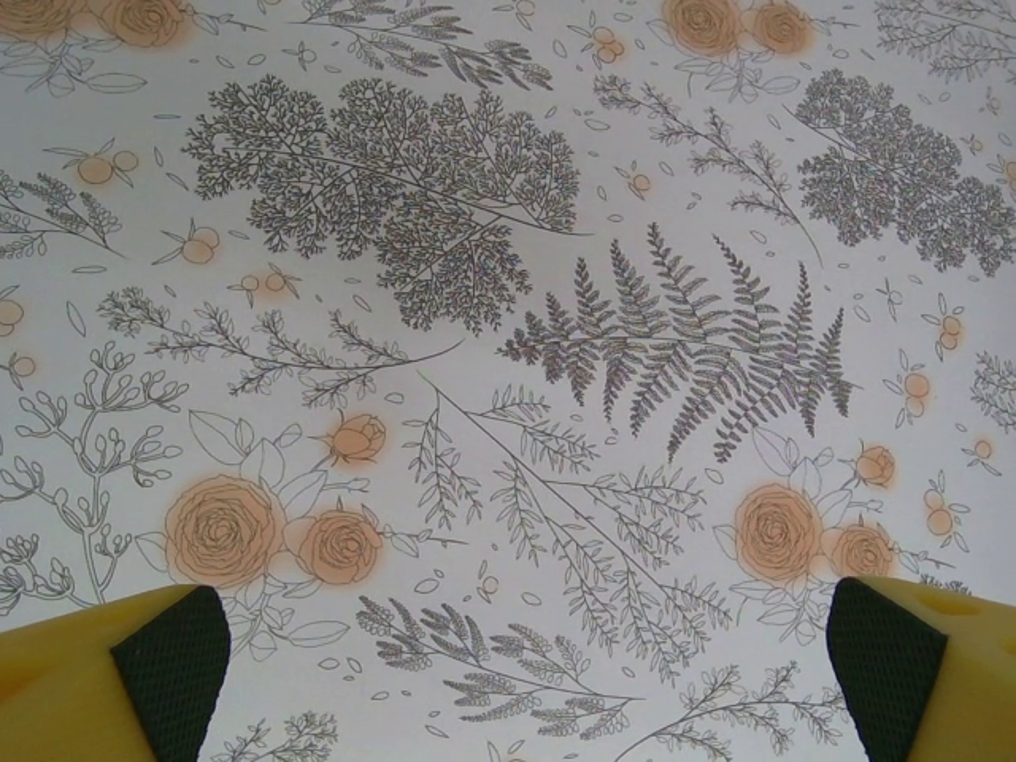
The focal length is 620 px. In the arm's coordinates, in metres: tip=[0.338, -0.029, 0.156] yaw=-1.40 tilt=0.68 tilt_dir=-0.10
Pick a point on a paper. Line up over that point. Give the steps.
Paper: pixel (516, 342)
Where the gripper would land: (442, 548)
Gap right in the picture: about 0.029 m
Gap up in the picture: about 0.079 m
Picture right, in the arm's axes = (cos(yaw), sin(yaw)) = (cos(-1.40), sin(-1.40)) = (0.170, -0.985)
Picture up, in the arm's axes = (-sin(yaw), cos(yaw)) = (0.985, 0.170)
Move = gap right * picture right + gap up * picture up = 0.029 * (0.170, -0.985) + 0.079 * (0.985, 0.170) = (0.083, -0.015) m
Target = tip + move = (0.338, -0.029) + (0.083, -0.015) = (0.421, -0.044) m
Distance to move = sqrt(0.083^2 + (-0.015)^2) = 0.084 m
Lined up to begin with (within 0.02 m)? 0.084 >= 0.02, so no
